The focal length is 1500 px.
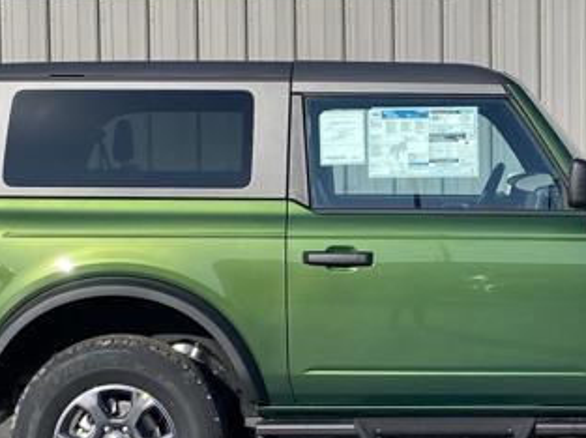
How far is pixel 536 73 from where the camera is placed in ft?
32.6

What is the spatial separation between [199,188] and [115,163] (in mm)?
371

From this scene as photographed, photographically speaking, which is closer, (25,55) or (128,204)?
(128,204)

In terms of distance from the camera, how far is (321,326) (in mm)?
6123

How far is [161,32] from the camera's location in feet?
33.1

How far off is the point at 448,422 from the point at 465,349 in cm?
32

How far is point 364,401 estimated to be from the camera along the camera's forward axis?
244 inches

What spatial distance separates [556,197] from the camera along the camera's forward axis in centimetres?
616

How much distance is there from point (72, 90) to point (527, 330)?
2.14 m

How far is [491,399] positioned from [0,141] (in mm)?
2292

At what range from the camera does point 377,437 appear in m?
6.13

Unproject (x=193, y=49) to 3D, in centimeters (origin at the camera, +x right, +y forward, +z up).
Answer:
(-65, 1009, 112)

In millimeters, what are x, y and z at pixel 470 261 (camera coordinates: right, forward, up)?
(720, 6046, -170)

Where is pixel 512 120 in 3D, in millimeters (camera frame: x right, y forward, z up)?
(915, 6245, 412)

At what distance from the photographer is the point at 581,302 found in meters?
6.06

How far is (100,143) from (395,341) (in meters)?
1.49

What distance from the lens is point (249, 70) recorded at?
6377 millimetres

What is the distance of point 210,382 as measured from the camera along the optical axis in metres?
6.36

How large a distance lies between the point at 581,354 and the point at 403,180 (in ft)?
3.38

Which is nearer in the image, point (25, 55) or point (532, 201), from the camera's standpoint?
point (532, 201)

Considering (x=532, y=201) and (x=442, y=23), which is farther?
(x=442, y=23)
